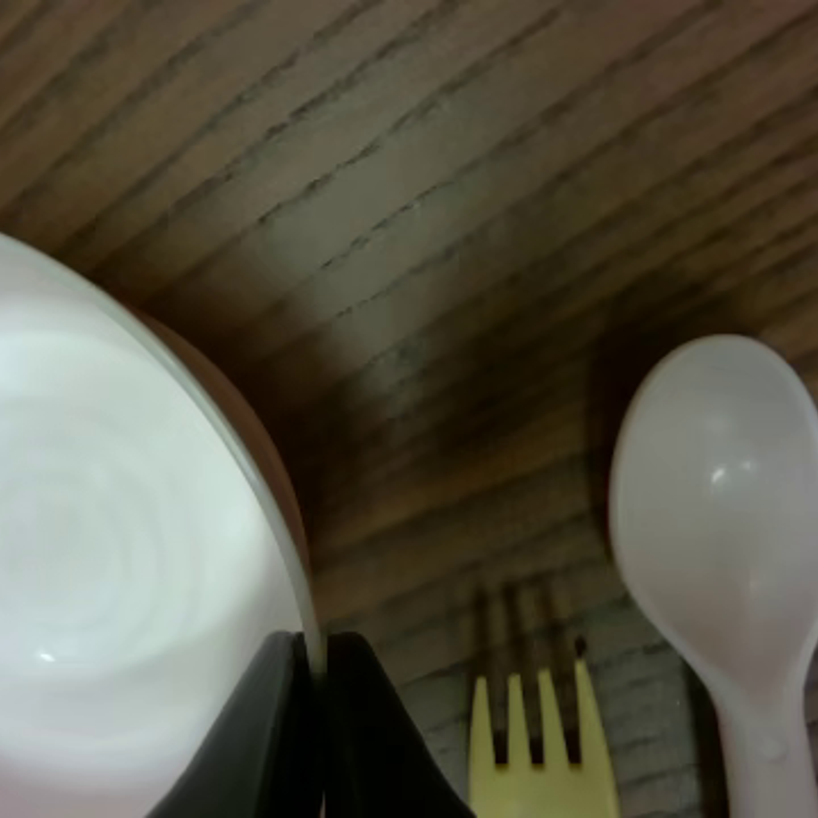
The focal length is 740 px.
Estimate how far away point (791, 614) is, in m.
0.11
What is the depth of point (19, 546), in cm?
14.1
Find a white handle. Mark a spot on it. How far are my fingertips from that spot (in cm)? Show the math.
Where the fingertips would meet: pixel (305, 676), depth ≈ 9.5 cm
White handle: pixel (764, 753), depth ≈ 11.6 cm
Forward = object depth - fingertip depth = 11.6 - 9.5 = 2.1 cm
Right of the fingertips ≈ 7.3 cm
Down from the fingertips ≈ 2.0 cm
Total distance = √(forward² + right² + down²) = √(2.1² + 7.3² + 2.0²) = 7.9 cm
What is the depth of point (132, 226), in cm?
12.9
